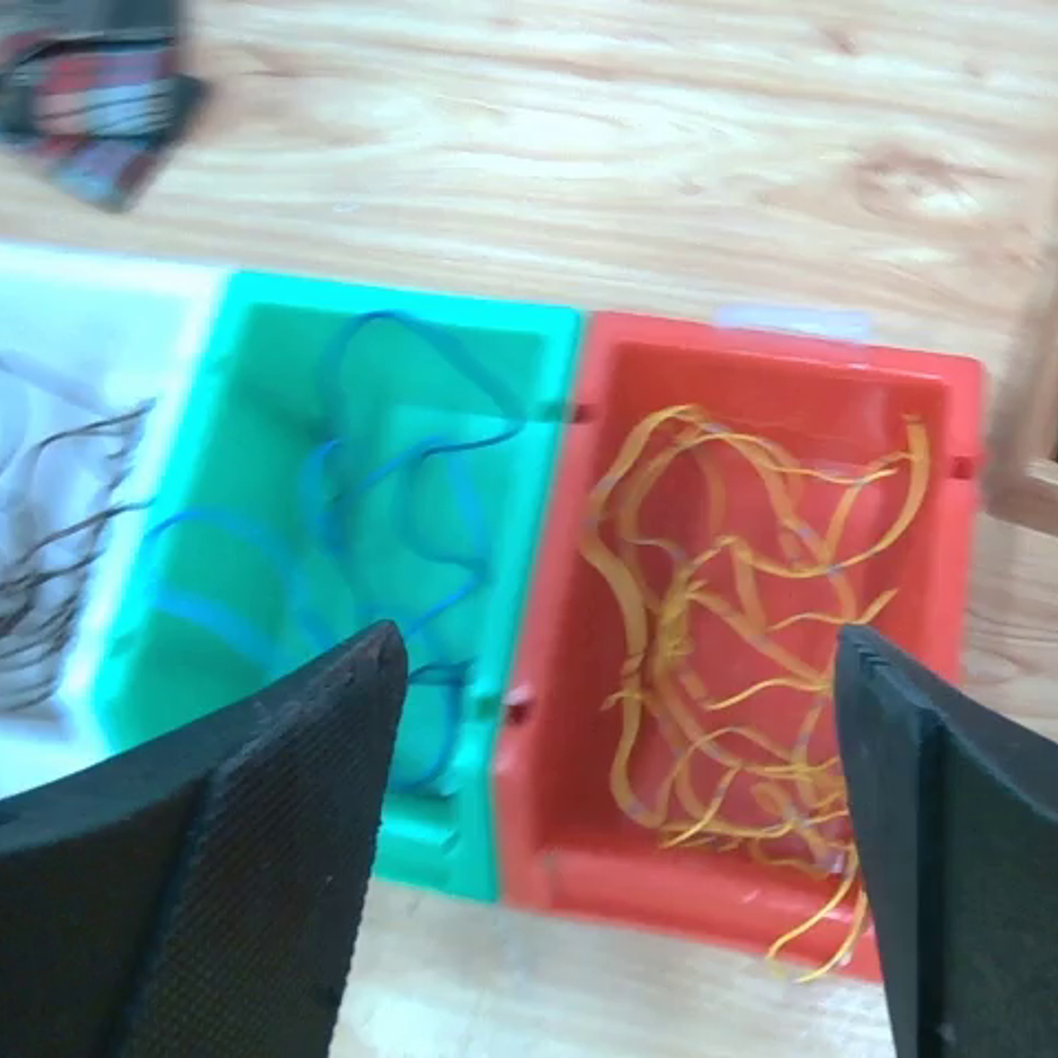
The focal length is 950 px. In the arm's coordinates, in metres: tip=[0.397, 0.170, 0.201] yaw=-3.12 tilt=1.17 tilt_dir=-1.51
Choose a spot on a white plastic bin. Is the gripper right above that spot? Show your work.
White plastic bin: at (93, 314)
Going straight down, the gripper lands at: (694, 742)
Offset right in the picture ≈ -0.210 m
Offset up in the picture ≈ 0.145 m
Picture right, in the arm's axes = (cos(yaw), sin(yaw)) = (cos(-3.12), sin(-3.12)) = (-1.000, -0.022)
Picture up, in the arm's axes = (-sin(yaw), cos(yaw)) = (0.022, -1.000)
Move = offset right × picture right + offset up × picture up = -0.210 × (-1.000, -0.022) + 0.145 × (0.022, -1.000) = (0.213, -0.140) m
Goal = tip + move = (0.397, 0.170) + (0.213, -0.140) = (0.610, 0.030) m
Distance to move = √(0.213² + (-0.140)²) = 0.255 m
Lined up (within 0.02 m)? 0.255 ≥ 0.02, so no
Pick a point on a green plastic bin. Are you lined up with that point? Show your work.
Green plastic bin: at (250, 439)
Going straight down, the gripper lands at: (694, 742)
Offset right in the picture ≈ -0.145 m
Offset up in the picture ≈ 0.094 m
Picture right, in the arm's axes = (cos(yaw), sin(yaw)) = (cos(-3.12), sin(-3.12)) = (-1.000, -0.022)
Picture up, in the arm's axes = (-sin(yaw), cos(yaw)) = (0.022, -1.000)
Move = offset right × picture right + offset up × picture up = -0.145 × (-1.000, -0.022) + 0.094 × (0.022, -1.000) = (0.147, -0.091) m
Goal = tip + move = (0.397, 0.170) + (0.147, -0.091) = (0.544, 0.079) m
Distance to move = √(0.147² + (-0.091)²) = 0.173 m
Lined up (within 0.02 m)? 0.173 ≥ 0.02, so no
